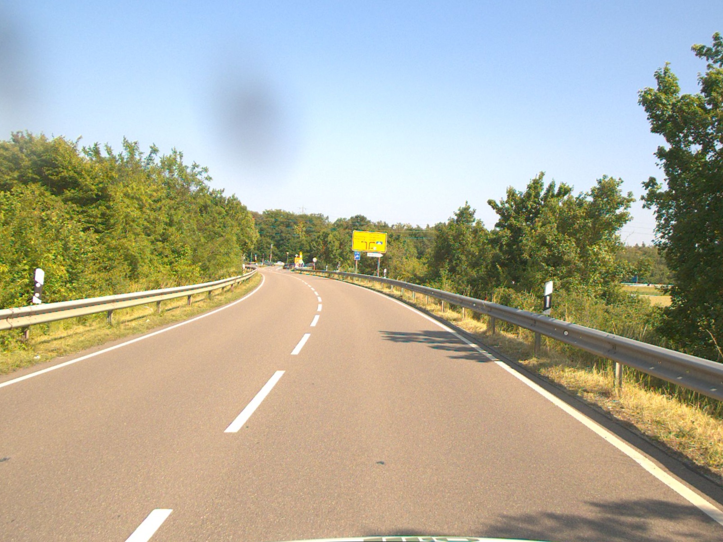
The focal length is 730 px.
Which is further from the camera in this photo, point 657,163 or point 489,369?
point 657,163

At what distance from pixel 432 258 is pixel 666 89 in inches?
1507

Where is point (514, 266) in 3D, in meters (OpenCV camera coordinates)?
(6.31, -0.18, 29.92)

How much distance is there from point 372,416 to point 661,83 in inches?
348

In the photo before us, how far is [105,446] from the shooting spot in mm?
6218

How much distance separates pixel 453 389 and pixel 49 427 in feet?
15.1

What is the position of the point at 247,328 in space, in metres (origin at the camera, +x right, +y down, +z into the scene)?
(-2.71, 1.30, 17.45)

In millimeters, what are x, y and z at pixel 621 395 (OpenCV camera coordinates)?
(3041, 1393, 8452)

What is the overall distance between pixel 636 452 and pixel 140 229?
97.7 feet

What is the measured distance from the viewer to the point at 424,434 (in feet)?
21.9

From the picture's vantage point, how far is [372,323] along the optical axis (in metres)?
19.3

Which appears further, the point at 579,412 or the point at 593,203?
the point at 593,203

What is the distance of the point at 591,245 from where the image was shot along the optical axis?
2457 cm

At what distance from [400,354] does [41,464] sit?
299 inches

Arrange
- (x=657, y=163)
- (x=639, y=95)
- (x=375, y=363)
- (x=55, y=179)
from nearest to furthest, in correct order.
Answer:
(x=375, y=363) → (x=639, y=95) → (x=657, y=163) → (x=55, y=179)

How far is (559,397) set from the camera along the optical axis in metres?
8.52

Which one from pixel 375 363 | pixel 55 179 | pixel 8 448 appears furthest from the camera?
pixel 55 179

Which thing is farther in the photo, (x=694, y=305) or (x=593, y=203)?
(x=593, y=203)

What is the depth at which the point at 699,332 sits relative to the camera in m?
12.0

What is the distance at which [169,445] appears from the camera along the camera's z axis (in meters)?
6.18

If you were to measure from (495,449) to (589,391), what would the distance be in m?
3.23

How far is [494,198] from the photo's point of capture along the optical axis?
31.6 metres

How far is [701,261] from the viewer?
12.1 meters
